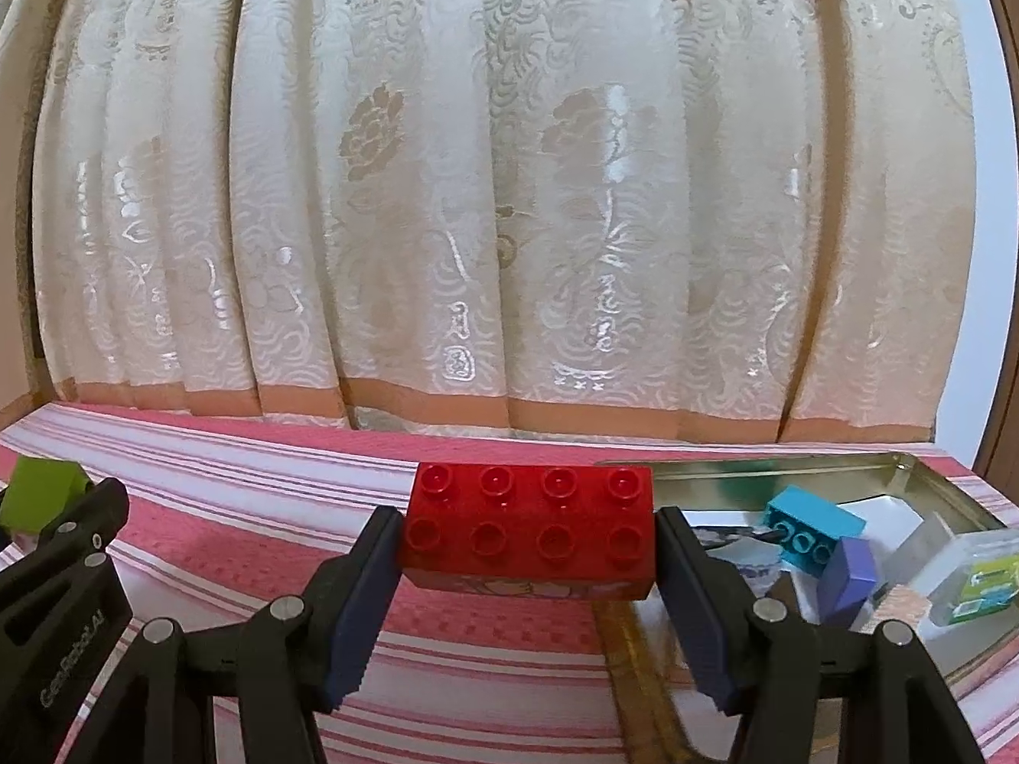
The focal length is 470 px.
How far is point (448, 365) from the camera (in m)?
0.396
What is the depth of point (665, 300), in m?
0.373
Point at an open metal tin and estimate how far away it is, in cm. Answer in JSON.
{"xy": [924, 474], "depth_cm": 27.3}
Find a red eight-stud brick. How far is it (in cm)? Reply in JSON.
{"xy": [527, 524], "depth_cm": 10.7}
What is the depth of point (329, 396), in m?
0.405
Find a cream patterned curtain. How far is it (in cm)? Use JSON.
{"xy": [519, 171], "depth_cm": 35.1}
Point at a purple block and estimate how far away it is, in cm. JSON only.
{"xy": [853, 573], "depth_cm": 18.1}
